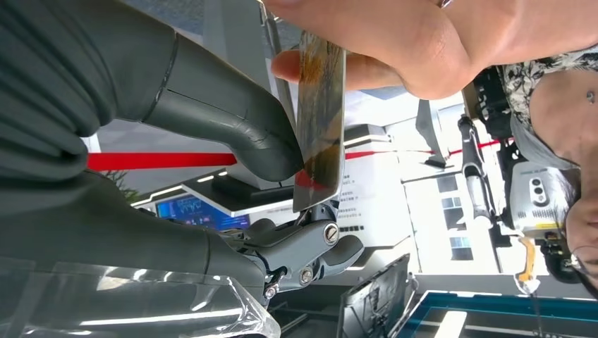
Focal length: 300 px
Does the camera see the spot at pixel (244, 206) from a shorter distance than the spot at pixel (500, 125)? True or false?
Answer:
true
Camera-to-spot at pixel (491, 213) range? (in feet)
Answer:
5.8
Compute the depth of the spot at pixel (545, 205) in camera coordinates. (in feet)
Answer:
4.9
What distance is the spot at pixel (142, 165) from the camera at? (in feet)
Answer:
3.1
Between the spot at pixel (142, 165) and the spot at pixel (183, 158), how far is it? (in feet)
Answer:
0.5
So how far away from us is the spot at pixel (503, 161) in this picture? (in feet)
Answer:
5.5
What's the distance from my viewpoint to the spot at pixel (183, 158)? (in feet)
Answer:
3.4
Using depth, how far is the spot at pixel (244, 206) from the spot at pixel (545, 205)? (in feet)
Answer:
4.9
